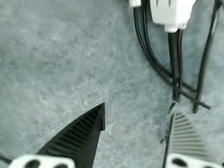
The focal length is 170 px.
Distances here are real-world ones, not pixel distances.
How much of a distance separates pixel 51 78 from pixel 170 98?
0.425ft

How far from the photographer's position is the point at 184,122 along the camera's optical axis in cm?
10.2

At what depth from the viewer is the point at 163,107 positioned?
189mm

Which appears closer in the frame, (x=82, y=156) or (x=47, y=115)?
(x=82, y=156)

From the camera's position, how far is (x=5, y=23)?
164mm

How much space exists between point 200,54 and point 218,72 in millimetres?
28

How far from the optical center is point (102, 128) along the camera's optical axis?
0.122 m

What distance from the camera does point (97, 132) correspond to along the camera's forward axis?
0.373 feet

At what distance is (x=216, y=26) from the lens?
154 millimetres

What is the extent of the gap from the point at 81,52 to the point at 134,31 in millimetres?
55

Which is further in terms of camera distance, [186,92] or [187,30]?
[186,92]

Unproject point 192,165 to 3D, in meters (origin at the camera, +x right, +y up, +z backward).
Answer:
(0.033, -0.033, -0.070)

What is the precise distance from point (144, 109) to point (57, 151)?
126 mm

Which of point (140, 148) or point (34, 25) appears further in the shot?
point (140, 148)

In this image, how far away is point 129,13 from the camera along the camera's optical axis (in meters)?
0.154

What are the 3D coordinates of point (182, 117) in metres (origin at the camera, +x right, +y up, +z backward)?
(0.043, -0.021, -0.105)

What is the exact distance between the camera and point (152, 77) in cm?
17.7
